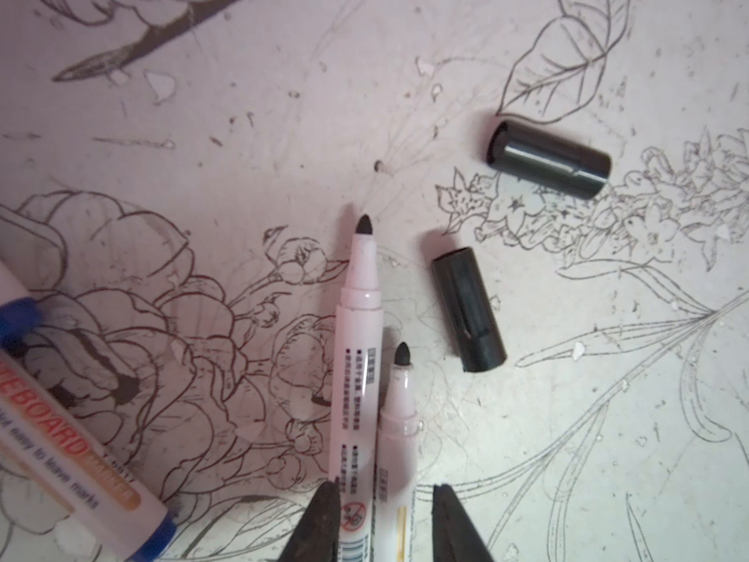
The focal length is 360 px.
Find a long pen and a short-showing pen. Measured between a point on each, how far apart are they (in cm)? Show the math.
Long pen: pixel (359, 343), depth ≈ 9.8 cm
Short-showing pen: pixel (395, 425), depth ≈ 10.5 cm
Difference in the image plane ≈ 2.5 cm
Depth difference = 10.5 − 9.8 = 0.7 cm
Straight-line distance = √(difference in the image plane² + depth difference²) = √(2.5² + 0.7²) = 2.6 cm
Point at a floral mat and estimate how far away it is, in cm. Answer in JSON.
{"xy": [667, 486], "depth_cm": 14.3}
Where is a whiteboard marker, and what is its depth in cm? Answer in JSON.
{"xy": [36, 410], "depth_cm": 8.9}
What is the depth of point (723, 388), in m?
0.14
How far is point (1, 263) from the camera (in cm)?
9.1
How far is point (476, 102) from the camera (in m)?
0.11
